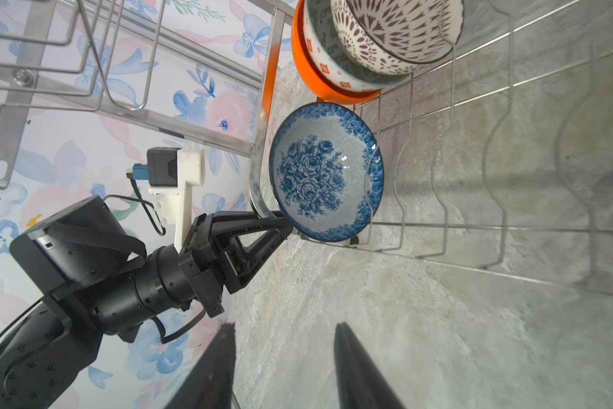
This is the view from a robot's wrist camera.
Is the floral bowl at pixel [326, 153] narrow enough relative to a 20 cm gripper opening? (yes/no) Answer: Yes.
Hey, how would you shift the orange bowl at pixel [330, 93] so it ends up where the floral bowl at pixel [326, 153] is? Use the camera's left/right, up/down and forward/back. (in centimetres) Roughly is fine. Answer: 0 cm to the left, 5 cm down, 2 cm forward.
